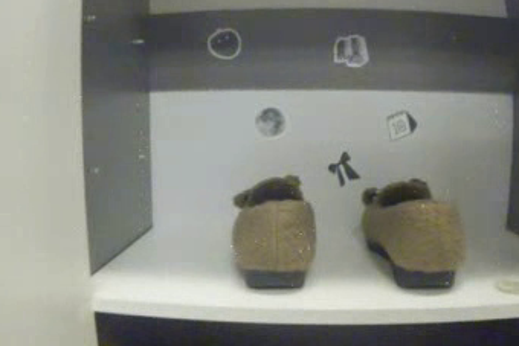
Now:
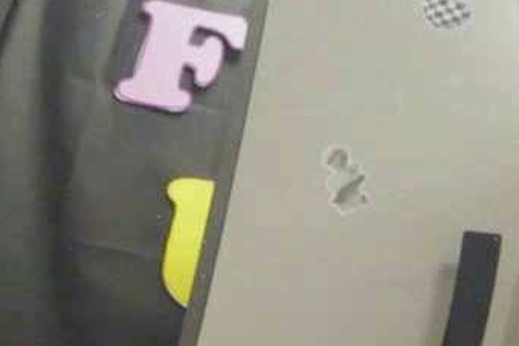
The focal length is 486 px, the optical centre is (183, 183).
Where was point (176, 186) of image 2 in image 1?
hidden
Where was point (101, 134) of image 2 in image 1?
hidden
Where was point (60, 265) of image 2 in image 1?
hidden
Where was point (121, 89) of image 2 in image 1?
out of view
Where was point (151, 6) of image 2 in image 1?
out of view
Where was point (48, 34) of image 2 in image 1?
out of view
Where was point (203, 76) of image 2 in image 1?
out of view
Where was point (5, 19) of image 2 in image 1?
out of view
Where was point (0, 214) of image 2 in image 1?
out of view
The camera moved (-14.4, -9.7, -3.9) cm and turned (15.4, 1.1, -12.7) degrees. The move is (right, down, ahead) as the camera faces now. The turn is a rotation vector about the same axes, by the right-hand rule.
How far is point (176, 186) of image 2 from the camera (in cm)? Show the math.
Match in image 1: hidden, so can't triangulate
Estimated depth: about 108.9 cm
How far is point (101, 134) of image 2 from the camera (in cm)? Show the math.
Match in image 1: hidden, so can't triangulate
Estimated depth: about 112.5 cm
